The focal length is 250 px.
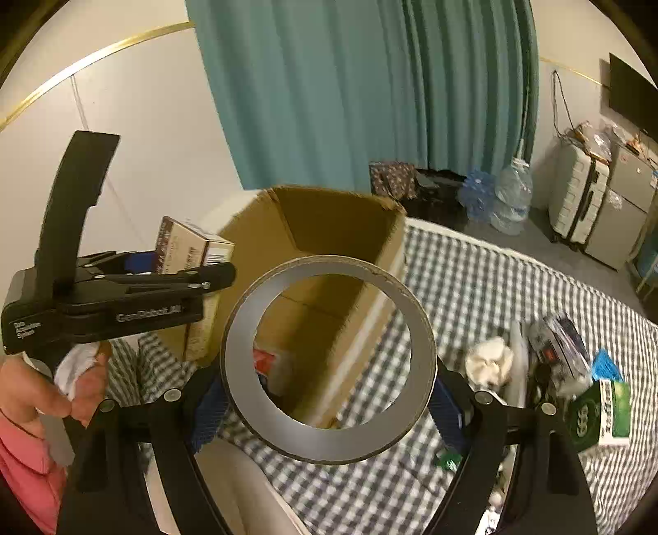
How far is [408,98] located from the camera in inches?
53.76

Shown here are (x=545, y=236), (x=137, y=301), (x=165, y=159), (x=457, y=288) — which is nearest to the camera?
(x=137, y=301)

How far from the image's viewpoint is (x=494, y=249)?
0.37 metres

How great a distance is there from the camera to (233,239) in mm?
326

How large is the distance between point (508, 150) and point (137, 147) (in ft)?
6.53

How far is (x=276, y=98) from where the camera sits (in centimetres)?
65.3

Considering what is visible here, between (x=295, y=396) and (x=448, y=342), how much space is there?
0.21 meters

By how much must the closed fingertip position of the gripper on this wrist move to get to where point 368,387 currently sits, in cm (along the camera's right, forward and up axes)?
(4.6, 15.3, -9.7)

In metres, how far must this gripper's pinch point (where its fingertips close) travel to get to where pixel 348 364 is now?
0.09

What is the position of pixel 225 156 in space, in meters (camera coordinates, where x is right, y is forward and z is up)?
(-0.265, 0.560, 0.307)

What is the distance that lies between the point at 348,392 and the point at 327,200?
0.798 ft

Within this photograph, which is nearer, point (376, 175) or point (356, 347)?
point (356, 347)

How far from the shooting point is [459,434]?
6.5 centimetres

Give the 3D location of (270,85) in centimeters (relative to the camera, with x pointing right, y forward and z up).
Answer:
(-18.3, 61.3, 59.7)

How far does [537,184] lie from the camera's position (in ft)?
4.00

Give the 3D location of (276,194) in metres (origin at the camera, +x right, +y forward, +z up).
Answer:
(-0.079, 0.364, 0.123)

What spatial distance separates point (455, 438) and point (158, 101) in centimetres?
66.4

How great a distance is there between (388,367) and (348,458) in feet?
0.75

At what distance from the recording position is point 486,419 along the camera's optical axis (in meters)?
0.06

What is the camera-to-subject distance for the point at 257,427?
0.08m

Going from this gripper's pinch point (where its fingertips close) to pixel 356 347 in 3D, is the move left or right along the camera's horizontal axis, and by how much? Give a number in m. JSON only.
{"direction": "right", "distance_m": 0.023}

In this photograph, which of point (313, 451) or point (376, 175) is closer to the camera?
point (313, 451)

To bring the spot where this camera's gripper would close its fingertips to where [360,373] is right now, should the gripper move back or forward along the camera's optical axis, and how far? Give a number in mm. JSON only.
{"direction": "forward", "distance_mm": 152}

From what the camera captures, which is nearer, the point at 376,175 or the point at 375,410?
the point at 375,410

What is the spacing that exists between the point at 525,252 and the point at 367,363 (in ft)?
4.34

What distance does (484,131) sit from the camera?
4.319ft

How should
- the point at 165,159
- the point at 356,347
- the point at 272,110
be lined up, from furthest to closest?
the point at 272,110
the point at 165,159
the point at 356,347
